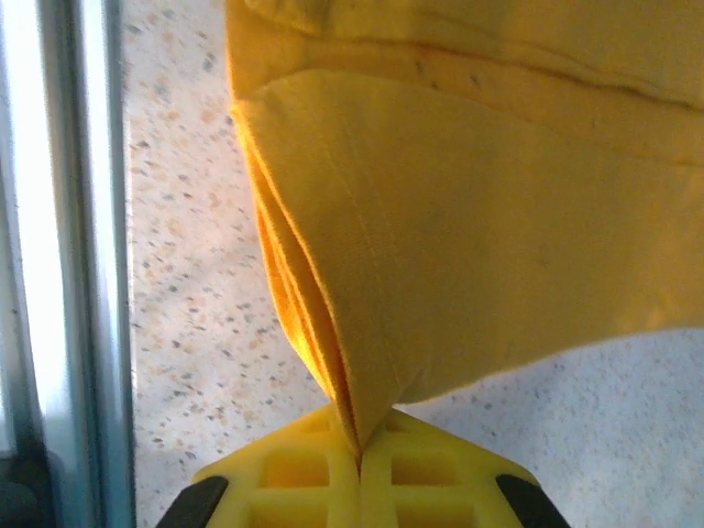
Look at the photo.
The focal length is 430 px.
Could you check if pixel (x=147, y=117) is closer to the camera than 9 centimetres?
no
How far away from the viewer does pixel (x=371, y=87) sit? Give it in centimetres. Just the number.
13.0
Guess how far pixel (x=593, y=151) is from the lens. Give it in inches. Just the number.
6.7
